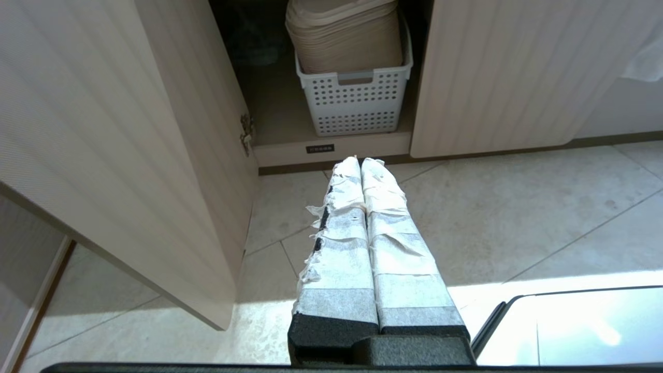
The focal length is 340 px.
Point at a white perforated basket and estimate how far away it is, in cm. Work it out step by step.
Position in the image: (353, 106)
Endpoints: (307, 104), (409, 71)
Apparent size = sqrt((409 - 307)**2 + (104 - 71)**2) = 107 px
Actual size ~ 25.0 cm
Distance from the camera = focal length * actual size / apparent size = 340 * 25.0 / 107 = 79.4 cm
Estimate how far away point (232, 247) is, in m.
0.723
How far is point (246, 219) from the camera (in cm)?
79.7
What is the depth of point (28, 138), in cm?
29.7
